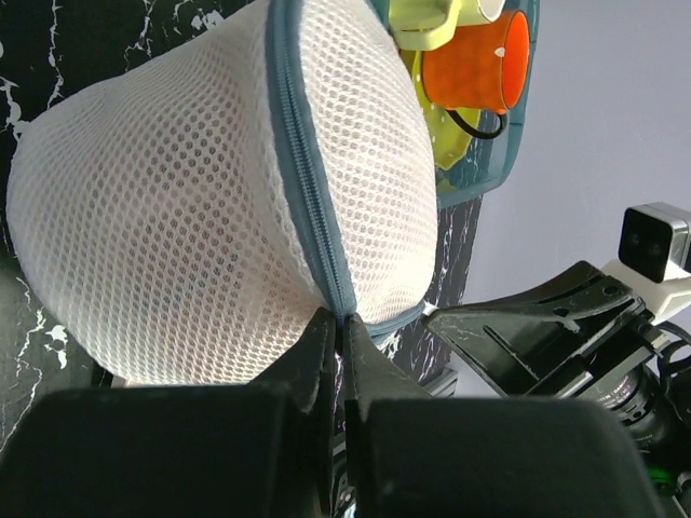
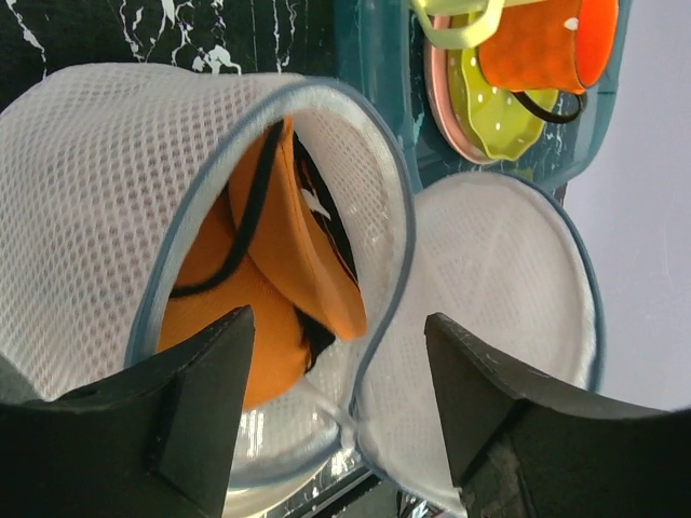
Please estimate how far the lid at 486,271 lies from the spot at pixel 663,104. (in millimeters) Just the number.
607
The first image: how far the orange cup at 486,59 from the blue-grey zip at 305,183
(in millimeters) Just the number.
346
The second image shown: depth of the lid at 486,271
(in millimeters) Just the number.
181
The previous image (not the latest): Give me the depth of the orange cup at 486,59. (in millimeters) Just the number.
386
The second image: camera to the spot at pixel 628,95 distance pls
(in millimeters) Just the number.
615
